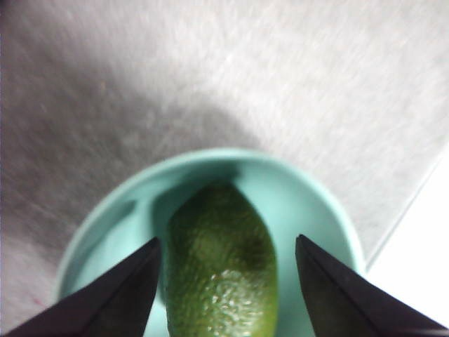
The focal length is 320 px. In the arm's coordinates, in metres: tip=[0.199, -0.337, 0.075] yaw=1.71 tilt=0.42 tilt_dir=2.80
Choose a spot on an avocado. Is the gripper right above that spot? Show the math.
Avocado: pixel (219, 269)
Spot straight below the gripper: (232, 245)
Offset right in the image: about -0.005 m
Offset up in the image: about -0.008 m
Image right, in the arm's axes = (cos(yaw), sin(yaw)) = (cos(1.71), sin(1.71)) = (-0.139, 0.990)
Image up, in the arm's axes = (-sin(yaw), cos(yaw)) = (-0.990, -0.139)
Move = offset right * image right + offset up * image up = -0.005 * (-0.139, 0.990) + (-0.008) * (-0.990, -0.139) = (0.009, -0.004) m
Goal = tip + move = (0.199, -0.337) + (0.009, -0.004) = (0.208, -0.341) m
Length of the move = sqrt(0.009^2 + (-0.004)^2) = 0.010 m
Lined up (within 0.02 m)? 0.010 < 0.02, so yes
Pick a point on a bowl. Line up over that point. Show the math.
Bowl: pixel (309, 211)
Spot straight below the gripper: (232, 245)
Offset right in the image: about 0.047 m
Offset up in the image: about 0.007 m
Image right, in the arm's axes = (cos(yaw), sin(yaw)) = (cos(1.71), sin(1.71)) = (-0.139, 0.990)
Image up, in the arm's axes = (-sin(yaw), cos(yaw)) = (-0.990, -0.139)
Move = offset right * image right + offset up * image up = 0.047 * (-0.139, 0.990) + 0.007 * (-0.990, -0.139) = (-0.013, 0.046) m
Goal = tip + move = (0.199, -0.337) + (-0.013, 0.046) = (0.186, -0.291) m
Length of the move = sqrt((-0.013)^2 + 0.046^2) = 0.048 m
Lined up already (within 0.02 m)? 0.048 >= 0.02, so no
